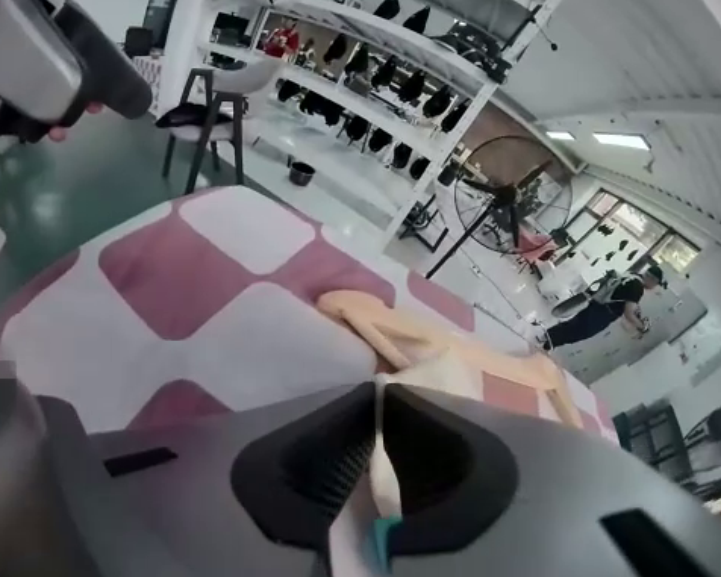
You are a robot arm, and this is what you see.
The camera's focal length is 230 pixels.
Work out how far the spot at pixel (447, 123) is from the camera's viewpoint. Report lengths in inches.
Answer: 48.0 inches
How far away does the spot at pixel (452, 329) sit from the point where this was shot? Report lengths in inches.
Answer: 7.3 inches
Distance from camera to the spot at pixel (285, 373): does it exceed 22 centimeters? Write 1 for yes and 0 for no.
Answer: 0
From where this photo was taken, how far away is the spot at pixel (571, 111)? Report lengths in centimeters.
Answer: 211.9 centimeters
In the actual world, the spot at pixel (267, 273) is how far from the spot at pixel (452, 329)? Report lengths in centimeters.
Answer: 15.0 centimeters
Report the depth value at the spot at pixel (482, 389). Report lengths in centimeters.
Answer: 15.4 centimeters
